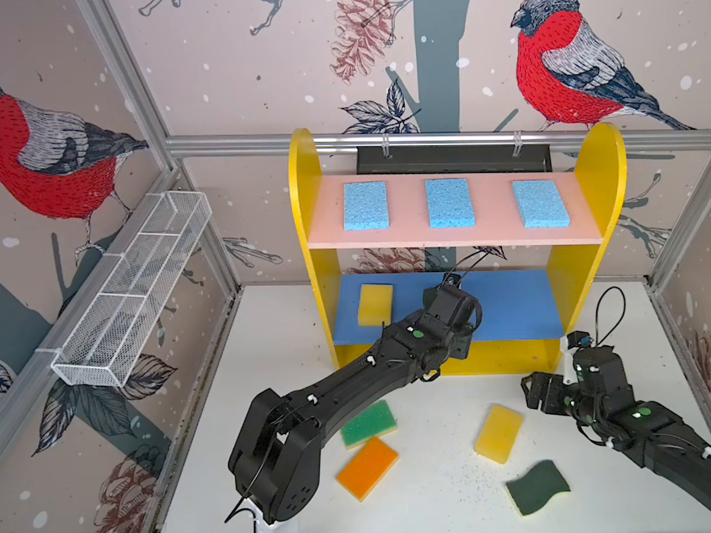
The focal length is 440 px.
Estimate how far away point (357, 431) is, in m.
0.933
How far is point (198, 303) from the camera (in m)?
1.123
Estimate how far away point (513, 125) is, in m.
0.950
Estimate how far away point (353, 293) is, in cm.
100.2
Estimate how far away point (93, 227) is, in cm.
77.7
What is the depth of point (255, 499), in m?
0.498
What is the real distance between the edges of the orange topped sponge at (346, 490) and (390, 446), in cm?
11.9
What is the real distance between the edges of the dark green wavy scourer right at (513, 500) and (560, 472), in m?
0.111
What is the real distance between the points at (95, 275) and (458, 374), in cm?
71.9
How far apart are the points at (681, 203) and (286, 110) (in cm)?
94.1
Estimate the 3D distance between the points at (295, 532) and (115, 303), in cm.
50.3
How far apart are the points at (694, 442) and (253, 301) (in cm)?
106.0
